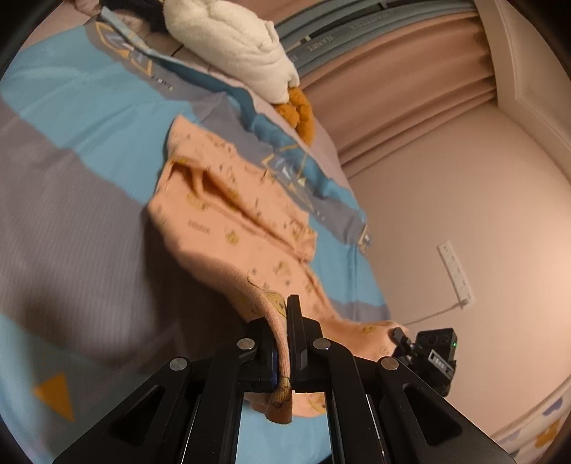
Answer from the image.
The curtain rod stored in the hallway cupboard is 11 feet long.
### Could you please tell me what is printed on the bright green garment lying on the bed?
The garment is peach, not green.

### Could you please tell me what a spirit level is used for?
It is used to check whether a surface is perfectly horizontal or vertical.

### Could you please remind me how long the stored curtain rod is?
11 feet.

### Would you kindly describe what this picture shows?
A black gripper is holding part of a peach patterned cloth that is spread over a bed with blue and grey bedding, beside a pale wall.

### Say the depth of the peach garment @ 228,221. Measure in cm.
29.5 centimeters

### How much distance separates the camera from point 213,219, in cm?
27.0 centimeters

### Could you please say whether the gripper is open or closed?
Closed on the fabric.

